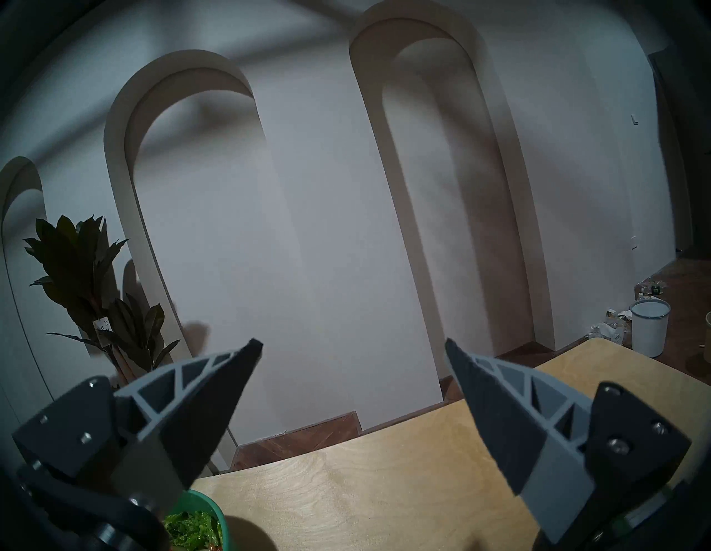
The z-distance from the camera to the surface at (180, 138) is 1.31 m.
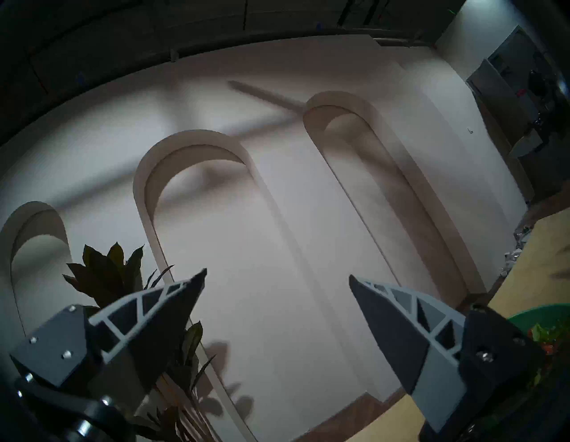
The z-distance from the camera to the surface at (354, 327) is 1.28 m.
